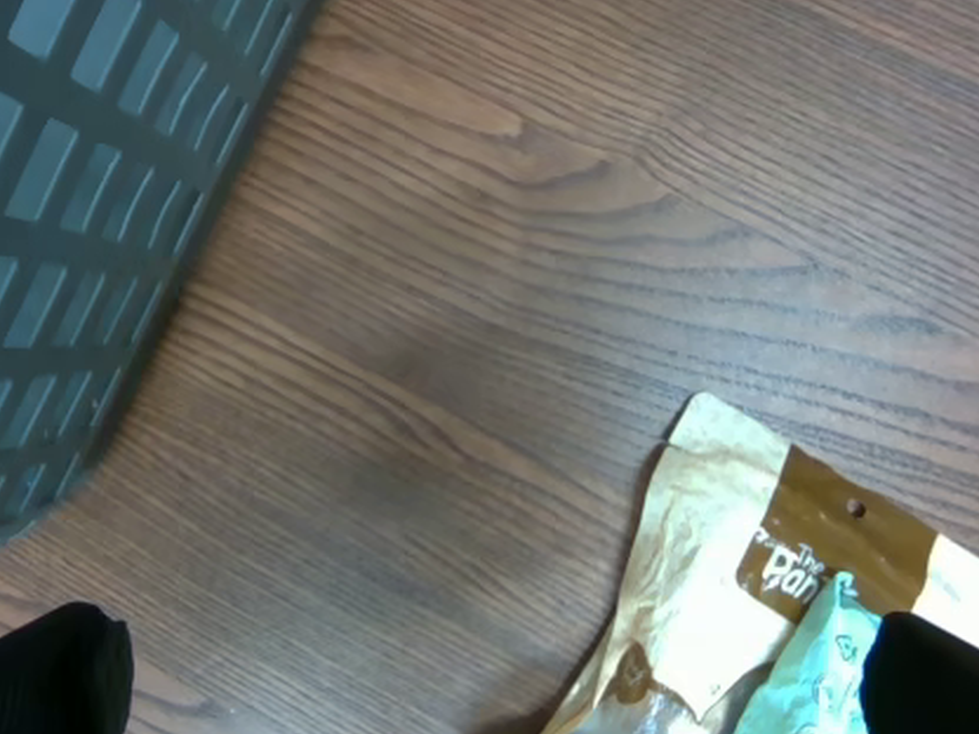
How far must the end effector move forward until its tips are level with the snack bag near (x=716, y=570)? Approx. 6.7 in
The gripper needs to line up with the snack bag near (x=716, y=570); what side-to-side move does that take? Right: 3.7 in
